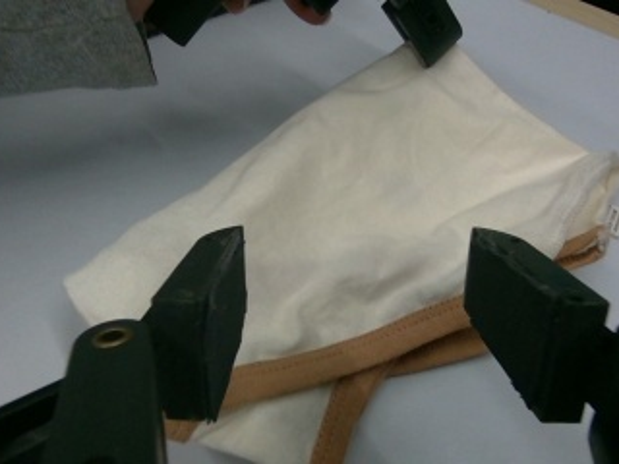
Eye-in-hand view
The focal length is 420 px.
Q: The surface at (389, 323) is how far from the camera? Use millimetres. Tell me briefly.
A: Close to 161 mm.
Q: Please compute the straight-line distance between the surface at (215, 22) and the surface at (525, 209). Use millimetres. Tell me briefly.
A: My estimate is 247 mm.
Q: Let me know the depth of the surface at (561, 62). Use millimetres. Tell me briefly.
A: 282 mm from the camera.
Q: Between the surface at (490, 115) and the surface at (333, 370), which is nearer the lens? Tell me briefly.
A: It's the surface at (333, 370).
